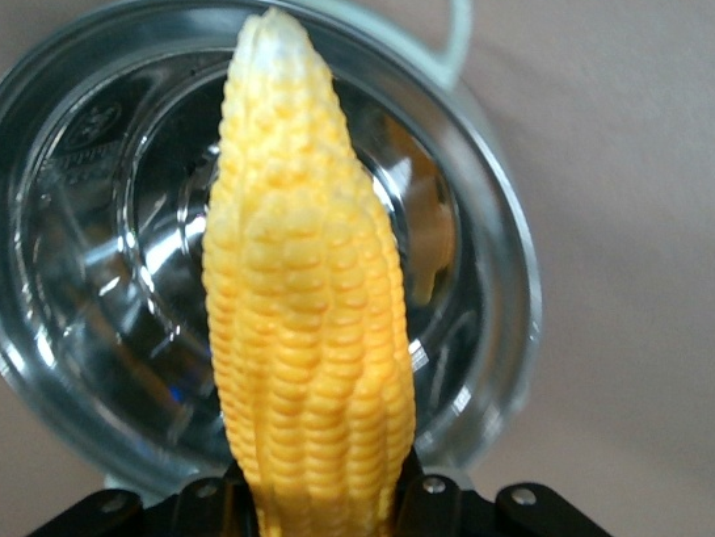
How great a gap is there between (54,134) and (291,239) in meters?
0.155

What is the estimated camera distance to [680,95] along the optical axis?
0.874 ft

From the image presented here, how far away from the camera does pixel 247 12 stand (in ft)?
0.543

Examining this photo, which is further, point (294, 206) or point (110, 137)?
point (110, 137)

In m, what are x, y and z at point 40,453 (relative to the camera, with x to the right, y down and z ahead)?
(-0.283, 0.165, 0.457)

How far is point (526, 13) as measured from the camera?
0.863 feet

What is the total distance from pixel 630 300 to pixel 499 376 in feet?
0.546

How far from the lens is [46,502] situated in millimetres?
481

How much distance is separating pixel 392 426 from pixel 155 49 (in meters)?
0.159

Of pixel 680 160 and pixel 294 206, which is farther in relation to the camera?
pixel 680 160

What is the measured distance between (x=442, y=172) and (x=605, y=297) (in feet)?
0.602

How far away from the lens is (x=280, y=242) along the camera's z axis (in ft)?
0.310

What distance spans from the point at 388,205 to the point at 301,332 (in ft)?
0.457

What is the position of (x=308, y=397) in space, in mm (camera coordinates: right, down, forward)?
(-10, 26, 103)

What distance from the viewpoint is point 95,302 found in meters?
0.231

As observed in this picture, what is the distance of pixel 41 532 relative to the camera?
0.102 m

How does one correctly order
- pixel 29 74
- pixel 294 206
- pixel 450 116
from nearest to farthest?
pixel 294 206 → pixel 450 116 → pixel 29 74

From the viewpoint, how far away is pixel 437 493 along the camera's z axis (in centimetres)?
11.4

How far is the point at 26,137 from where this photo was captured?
19.4cm

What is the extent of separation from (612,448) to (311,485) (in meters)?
0.327

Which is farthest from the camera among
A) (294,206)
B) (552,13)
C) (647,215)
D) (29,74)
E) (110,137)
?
(647,215)

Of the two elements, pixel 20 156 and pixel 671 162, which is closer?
pixel 20 156

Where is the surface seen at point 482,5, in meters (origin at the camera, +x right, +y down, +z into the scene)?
(0.067, -0.140, 0.265)
